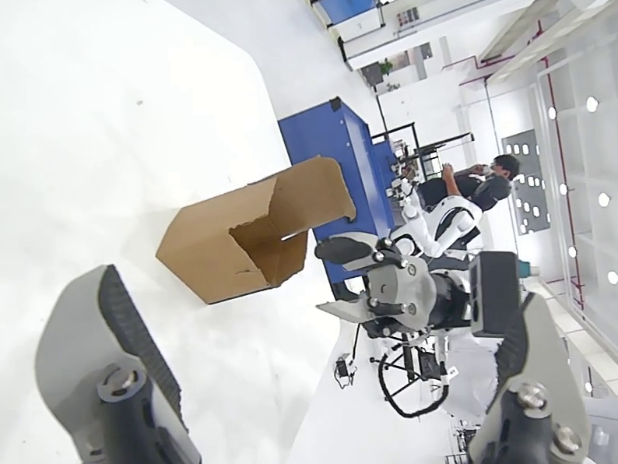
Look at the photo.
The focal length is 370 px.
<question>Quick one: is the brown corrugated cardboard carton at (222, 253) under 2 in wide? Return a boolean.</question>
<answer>False</answer>
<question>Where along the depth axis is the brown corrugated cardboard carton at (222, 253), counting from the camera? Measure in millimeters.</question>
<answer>The depth is 338 mm.</answer>
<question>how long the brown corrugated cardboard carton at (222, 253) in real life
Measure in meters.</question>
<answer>It's about 0.189 m long.</answer>
